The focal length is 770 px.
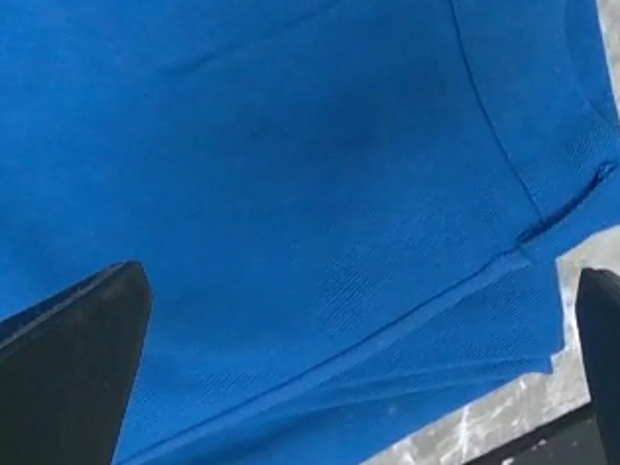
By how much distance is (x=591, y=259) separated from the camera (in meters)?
0.32

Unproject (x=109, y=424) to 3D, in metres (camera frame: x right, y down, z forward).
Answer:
(-0.034, 0.033, 0.137)

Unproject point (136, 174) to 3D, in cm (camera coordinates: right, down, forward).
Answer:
(-5.1, -1.7, 23.4)

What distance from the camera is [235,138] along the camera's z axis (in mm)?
237

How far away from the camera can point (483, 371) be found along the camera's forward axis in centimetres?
29.7

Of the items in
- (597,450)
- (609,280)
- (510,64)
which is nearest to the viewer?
(609,280)

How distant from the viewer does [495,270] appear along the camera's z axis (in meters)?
0.27

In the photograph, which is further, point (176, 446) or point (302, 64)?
point (176, 446)

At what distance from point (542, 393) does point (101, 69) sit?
0.735 ft

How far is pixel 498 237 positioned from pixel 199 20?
0.12 meters

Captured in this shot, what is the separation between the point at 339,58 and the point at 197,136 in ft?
0.16

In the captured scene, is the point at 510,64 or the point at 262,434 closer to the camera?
the point at 510,64

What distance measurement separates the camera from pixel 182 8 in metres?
0.22

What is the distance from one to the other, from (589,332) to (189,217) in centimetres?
13.7

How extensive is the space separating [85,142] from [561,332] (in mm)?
190

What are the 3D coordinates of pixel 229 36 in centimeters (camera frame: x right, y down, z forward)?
(-2.3, -5.8, 22.8)

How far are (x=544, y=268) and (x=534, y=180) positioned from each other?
4.8 cm

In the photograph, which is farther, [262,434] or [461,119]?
[262,434]

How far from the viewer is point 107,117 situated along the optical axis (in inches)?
8.96

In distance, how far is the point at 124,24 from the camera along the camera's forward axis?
22.1 centimetres

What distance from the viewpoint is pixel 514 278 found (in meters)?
0.29

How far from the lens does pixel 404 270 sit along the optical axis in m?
0.26

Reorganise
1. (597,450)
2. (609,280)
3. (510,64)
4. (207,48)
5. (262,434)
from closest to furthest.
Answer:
(609,280), (207,48), (510,64), (262,434), (597,450)
